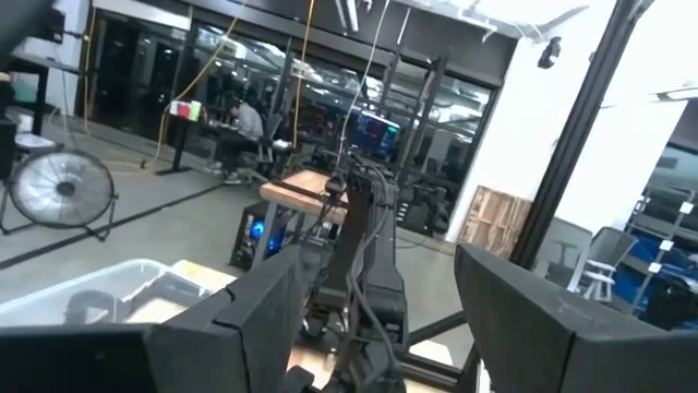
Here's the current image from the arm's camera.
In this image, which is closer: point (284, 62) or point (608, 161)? point (608, 161)
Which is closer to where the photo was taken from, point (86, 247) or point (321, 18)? point (86, 247)
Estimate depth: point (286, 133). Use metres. 4.85
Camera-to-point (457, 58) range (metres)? 4.81
